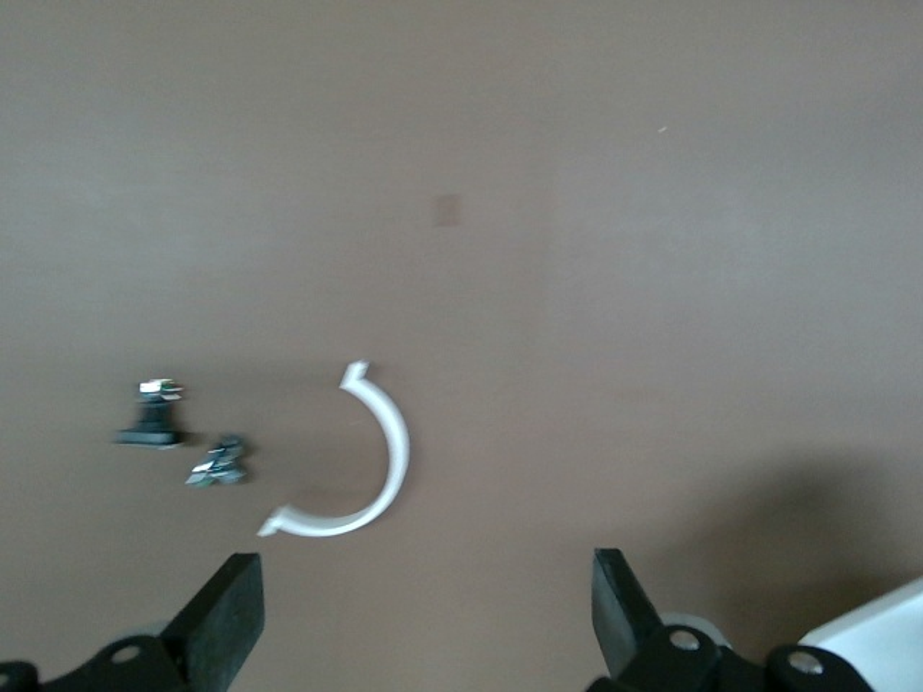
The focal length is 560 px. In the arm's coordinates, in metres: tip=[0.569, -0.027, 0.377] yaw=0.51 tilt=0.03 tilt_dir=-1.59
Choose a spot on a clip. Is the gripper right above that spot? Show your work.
Clip: at (398, 450)
Going straight down, the gripper lands at: (462, 370)
Gap right in the picture ≈ -0.063 m
Gap up in the picture ≈ -0.075 m
Picture right, in the arm's axes = (cos(yaw), sin(yaw)) = (cos(0.51), sin(0.51)) = (0.873, 0.488)
Picture up, in the arm's axes = (-sin(yaw), cos(yaw)) = (-0.488, 0.873)
Move = gap right × picture right + gap up × picture up = -0.063 × (0.873, 0.488) + (-0.075) × (-0.488, 0.873) = (-0.018, -0.096) m
Goal = tip + move = (0.569, -0.027) + (-0.018, -0.096) = (0.551, -0.123) m
Distance to move = √((-0.018)² + (-0.096)²) = 0.098 m
Lined up (within 0.02 m)? 0.098 ≥ 0.02, so no
